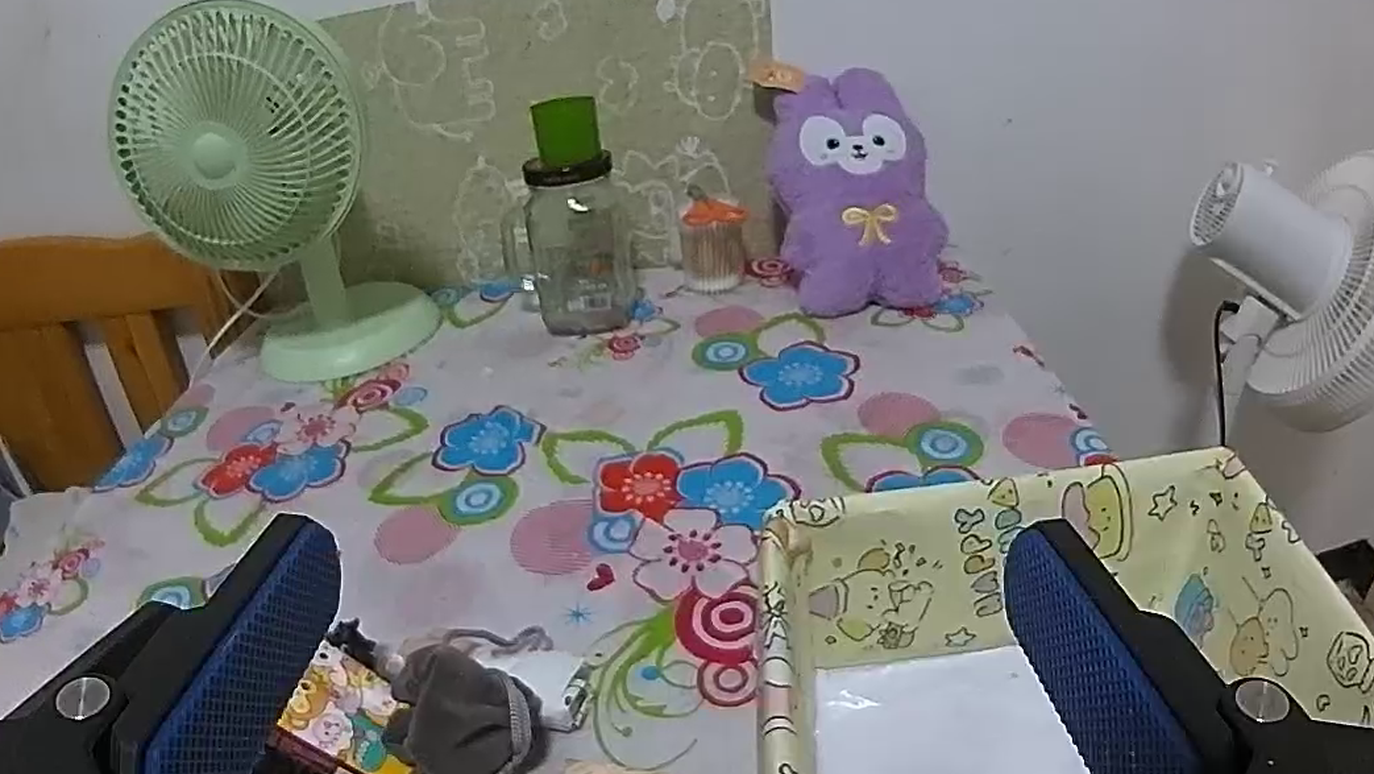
Based on this photo, what's the distance between the green lid at x=563, y=125 and the green desk fan at x=233, y=114? [centimeters]
Answer:
25.3 cm
What's the actual width across the purple plush bunny? [centimeters]
Answer:
12.3 cm
How much distance separates the camera from the yellow cartoon-print fabric basket? [centimeters]
Answer:
27.8 cm
